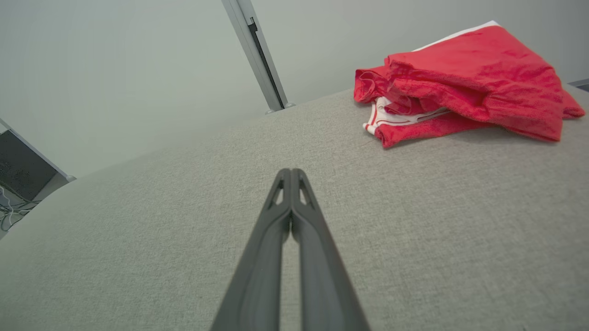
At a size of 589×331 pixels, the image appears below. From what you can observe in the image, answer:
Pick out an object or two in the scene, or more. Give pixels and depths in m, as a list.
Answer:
- garment (464, 82): 0.205 m

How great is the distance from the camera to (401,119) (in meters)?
0.266

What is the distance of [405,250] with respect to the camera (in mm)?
168

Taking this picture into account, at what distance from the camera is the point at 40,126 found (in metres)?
0.804

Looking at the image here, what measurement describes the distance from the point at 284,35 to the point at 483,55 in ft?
1.625

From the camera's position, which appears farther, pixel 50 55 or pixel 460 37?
pixel 50 55

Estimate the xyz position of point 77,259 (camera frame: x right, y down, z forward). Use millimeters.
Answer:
(-277, 125, 277)

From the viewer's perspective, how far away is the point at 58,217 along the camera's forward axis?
39.3cm

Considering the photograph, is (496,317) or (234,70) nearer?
(496,317)

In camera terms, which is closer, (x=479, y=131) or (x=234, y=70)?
(x=479, y=131)

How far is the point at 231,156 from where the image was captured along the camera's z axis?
34.3 cm

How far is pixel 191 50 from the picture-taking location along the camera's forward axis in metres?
0.629

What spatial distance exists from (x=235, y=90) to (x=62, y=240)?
1.753 feet

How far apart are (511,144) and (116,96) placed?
95.8 cm

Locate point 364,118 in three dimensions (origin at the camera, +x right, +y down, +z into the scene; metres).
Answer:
(0.096, -0.060, 0.309)

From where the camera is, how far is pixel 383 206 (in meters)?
0.199

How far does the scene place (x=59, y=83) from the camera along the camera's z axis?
0.696 metres

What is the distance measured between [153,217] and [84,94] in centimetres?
72.4
